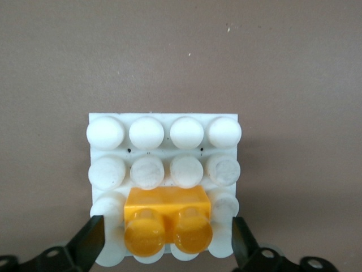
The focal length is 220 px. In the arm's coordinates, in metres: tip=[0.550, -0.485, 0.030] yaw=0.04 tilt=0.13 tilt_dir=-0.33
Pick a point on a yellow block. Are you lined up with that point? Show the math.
Yellow block: at (166, 211)
Where the gripper would land: (169, 221)
Error right in the picture ≈ -0.003 m
Error up in the picture ≈ 0.010 m
Picture right, in the arm's axes = (cos(yaw), sin(yaw)) = (cos(0.04), sin(0.04)) = (0.999, 0.040)
Picture up, in the arm's axes = (-sin(yaw), cos(yaw)) = (-0.040, 0.999)
Move = error right × picture right + error up × picture up = -0.003 × (0.999, 0.040) + 0.010 × (-0.040, 0.999) = (-0.003, 0.010) m
New position = tip + move = (0.550, -0.485) + (-0.003, 0.010) = (0.547, -0.475) m
Length of the move = √((-0.003)² + 0.010²) = 0.010 m
Lined up (within 0.02 m)? 0.010 < 0.02, so yes
